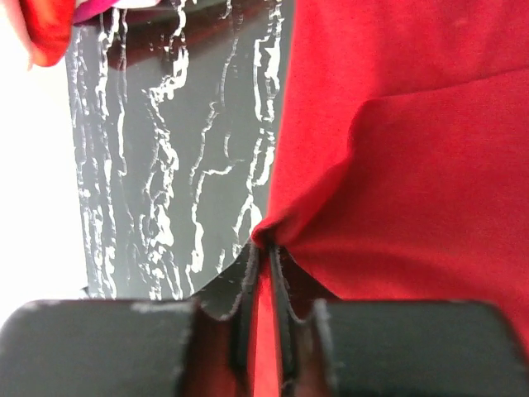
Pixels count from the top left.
<question>How far is it, along the gripper's heading, from the fingertips to the red cloth at pixel (399,196) in mm?</question>
<answer>7</answer>
<question>How far left or right should I steer the arm to line up with the red cloth at pixel (399,196) in mm?</question>
<answer>right: 57</answer>
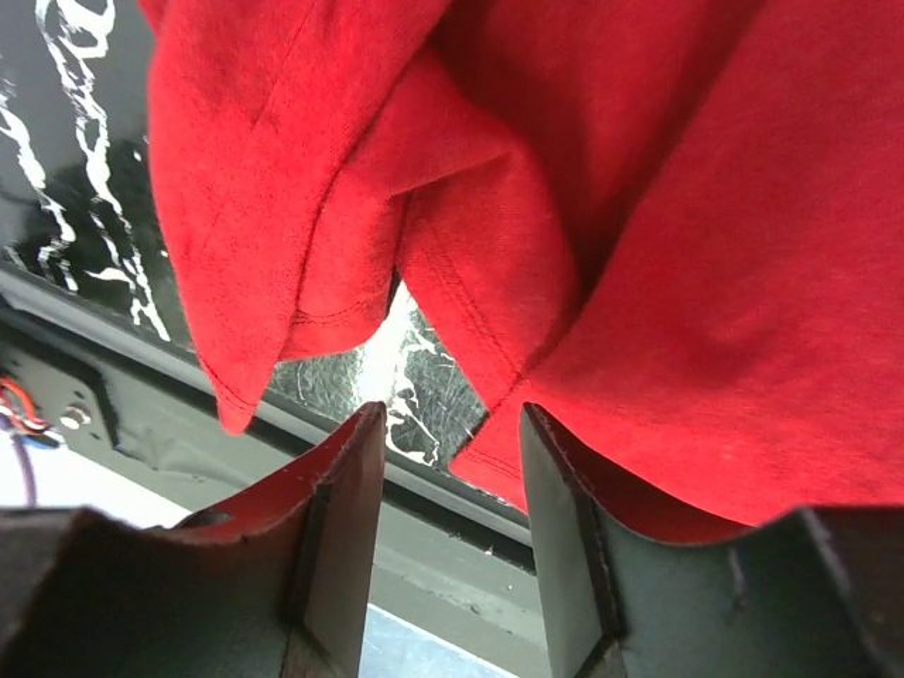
<question>How far is it, along the gripper's heading, from the fingertips to the red cloth at pixel (636,204) in mm?</question>
<answer>25</answer>
<question>How far left or right should I steer the arm to line up with the red cloth at pixel (636,204) in mm?</question>
<answer>right: 43</answer>
